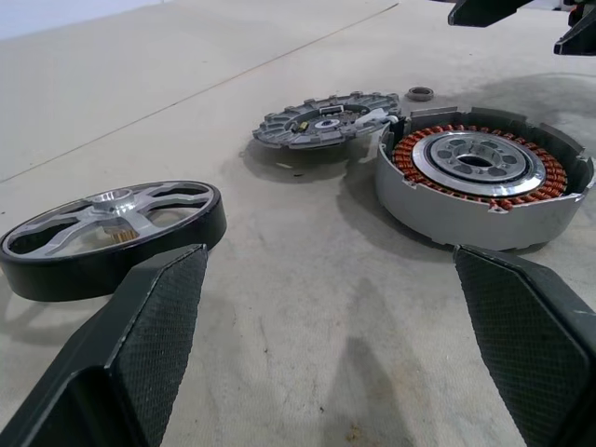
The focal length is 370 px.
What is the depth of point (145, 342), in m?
0.07
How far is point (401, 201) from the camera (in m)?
0.16
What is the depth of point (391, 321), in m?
0.13
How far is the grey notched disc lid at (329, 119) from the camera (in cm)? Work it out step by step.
Actual span ≈ 9.0 cm
Opposite edges: (254, 137), (399, 104)
Span in pixels = sqrt((399 - 254)^2 + (137 - 104)^2) = 149 px
Distance from the camera = focal length * actual span / span in pixels = 370 * 9.0 / 149 = 22.3 cm
